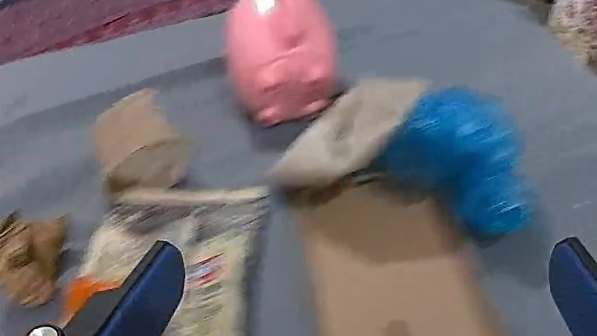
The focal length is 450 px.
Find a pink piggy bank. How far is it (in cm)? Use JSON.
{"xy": [282, 65], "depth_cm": 26.6}
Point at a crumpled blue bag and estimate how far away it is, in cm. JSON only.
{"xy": [459, 160], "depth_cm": 21.2}
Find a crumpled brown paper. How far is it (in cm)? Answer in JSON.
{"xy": [24, 258], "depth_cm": 16.2}
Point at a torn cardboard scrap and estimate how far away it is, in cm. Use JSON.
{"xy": [140, 145], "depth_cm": 22.1}
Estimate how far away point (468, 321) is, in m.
0.179
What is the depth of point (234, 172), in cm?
25.9
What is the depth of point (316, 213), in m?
0.231
